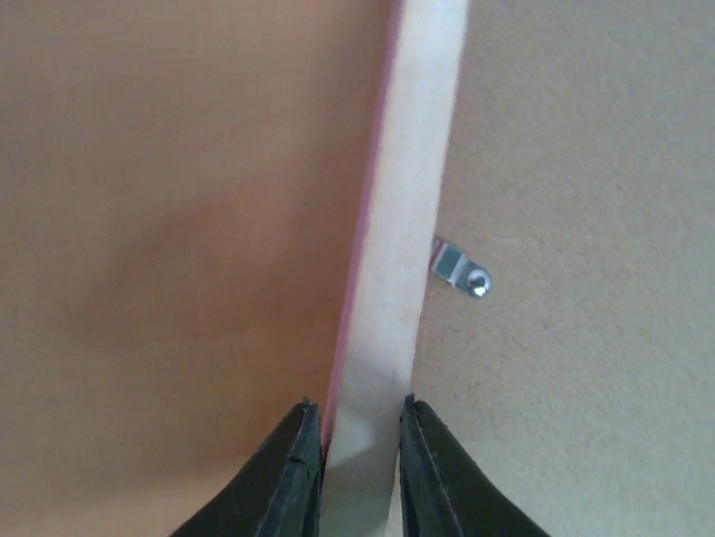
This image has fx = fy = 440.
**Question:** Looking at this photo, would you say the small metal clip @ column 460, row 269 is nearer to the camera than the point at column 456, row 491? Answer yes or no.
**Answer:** no

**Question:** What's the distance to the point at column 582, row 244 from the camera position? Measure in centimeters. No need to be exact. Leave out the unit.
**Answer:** 11

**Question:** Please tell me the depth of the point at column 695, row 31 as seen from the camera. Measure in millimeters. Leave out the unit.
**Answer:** 121

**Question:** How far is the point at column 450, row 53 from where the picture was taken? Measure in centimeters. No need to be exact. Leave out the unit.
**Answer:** 9

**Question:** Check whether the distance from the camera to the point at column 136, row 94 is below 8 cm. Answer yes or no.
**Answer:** no

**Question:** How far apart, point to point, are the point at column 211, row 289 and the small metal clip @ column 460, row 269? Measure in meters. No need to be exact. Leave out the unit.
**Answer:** 0.06

